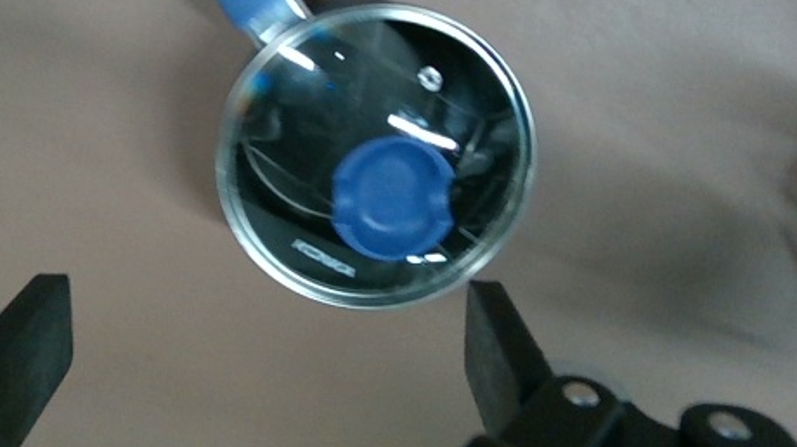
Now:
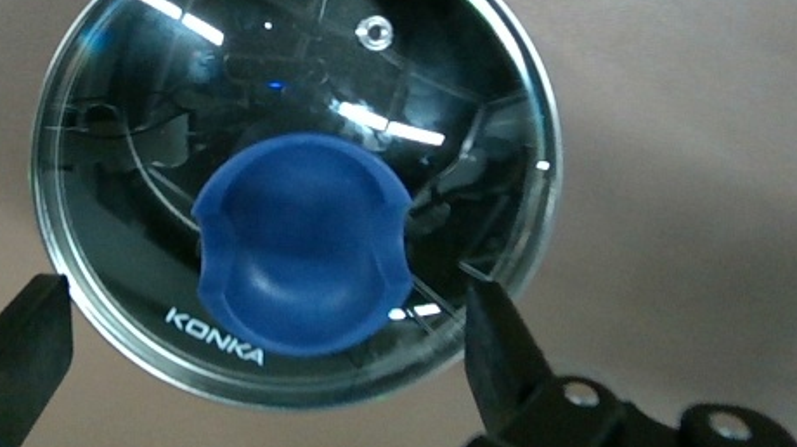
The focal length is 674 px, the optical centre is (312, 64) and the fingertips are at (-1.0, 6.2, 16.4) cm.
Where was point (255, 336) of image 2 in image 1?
[363, 249]
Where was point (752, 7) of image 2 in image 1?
[666, 59]
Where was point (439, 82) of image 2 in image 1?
[463, 107]
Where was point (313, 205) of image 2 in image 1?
[399, 176]
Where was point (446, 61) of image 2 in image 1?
[467, 94]
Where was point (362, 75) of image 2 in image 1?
[421, 103]
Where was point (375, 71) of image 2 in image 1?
[428, 101]
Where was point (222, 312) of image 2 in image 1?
[346, 234]
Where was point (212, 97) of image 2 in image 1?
[331, 116]
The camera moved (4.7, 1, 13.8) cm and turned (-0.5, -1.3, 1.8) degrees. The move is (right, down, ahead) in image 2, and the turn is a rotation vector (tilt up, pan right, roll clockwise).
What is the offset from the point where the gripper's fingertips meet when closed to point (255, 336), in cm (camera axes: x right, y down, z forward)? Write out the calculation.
Same point in image 1: (363, 249)
Lens distortion: small
With the camera's turn undone = (363, 249) rotated by (0.5, 1.3, -1.8) degrees = (384, 241)
Shift in x = 384 - 255 = 129 px
Pixels from centre = 384 - 312 = 72 px
Depth = (focal length * move right - pixels from centre * move ahead) / shift = (674 * 4.7 - 72 * 13.8) / 129 = (3167.8 - 993.6) / 129 = 2174.2 / 129 = 16.9 cm
Right of the camera = (x - centre x) * depth / focal length = (255 - 312) * 16.9 / 674 = -1.4 cm
Down from the camera = (y - centre y) * depth / focal length = (336 - 64) * 16.9 / 674 = 6.8 cm
From the fingertips = (right, down, depth) - fingertips = (-1.4, 6.8, 16.9) - (-1.0, 6.2, 16.4) = (-0.4, 0.6, 0.5) cm
Between the fingers? yes
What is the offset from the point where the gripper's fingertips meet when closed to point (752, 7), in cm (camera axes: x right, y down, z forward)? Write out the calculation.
Same point in image 1: (666, 59)
Lens distortion: small
With the camera's turn undone = (666, 59) rotated by (0.5, 1.3, -1.8) degrees = (685, 42)
Shift in x = 685 - 752 = -67 px
Pixels from centre = 685 - 312 = 373 px
Depth = (focal length * move right - pixels from centre * move ahead) / shift = (674 * 4.7 - 373 * 13.8) / (-67) = (3167.8 - 5147.4) / (-67) = -1979.6 / (-67) = 29.5 cm
Right of the camera ~ 19.5 cm
Down from the camera ~ -2.5 cm
From the fingertips = (right, down, depth) - fingertips = (19.5, -2.5, 29.5) - (-1.0, 6.2, 16.4) = (20.5, -8.7, 13.1) cm
Between the fingers? no
